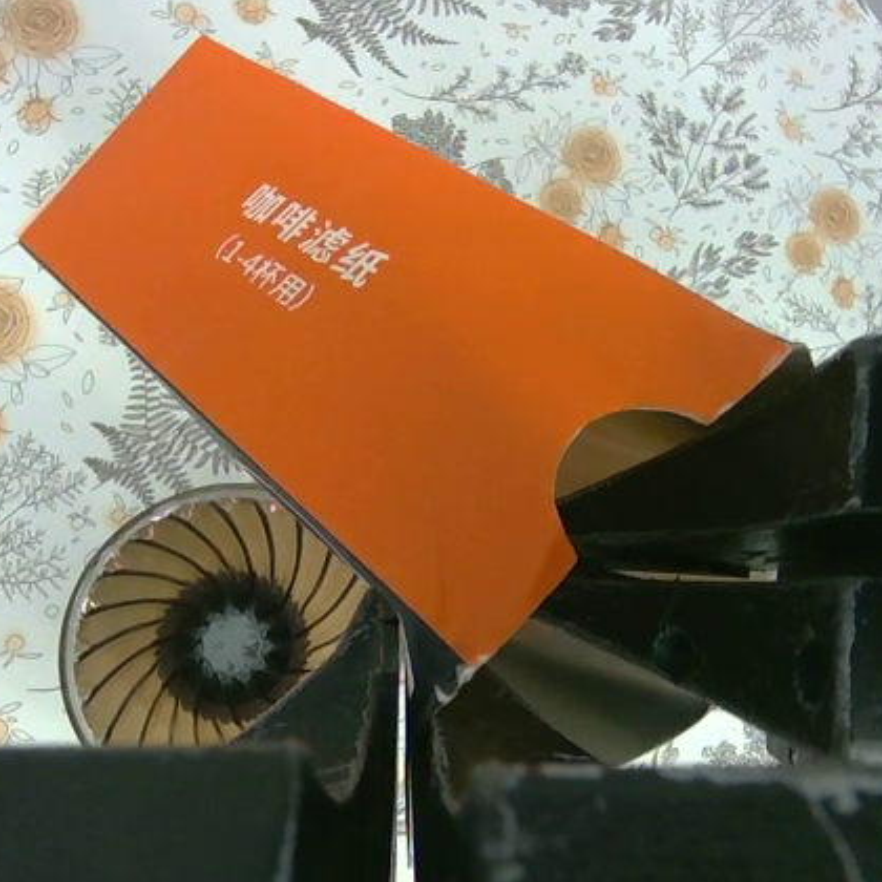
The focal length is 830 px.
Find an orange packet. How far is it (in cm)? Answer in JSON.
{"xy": [406, 349], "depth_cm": 11.2}
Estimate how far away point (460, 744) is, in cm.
7.9
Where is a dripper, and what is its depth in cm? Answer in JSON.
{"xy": [202, 633], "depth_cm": 33.0}
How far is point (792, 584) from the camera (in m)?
0.104
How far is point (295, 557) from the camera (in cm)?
31.6
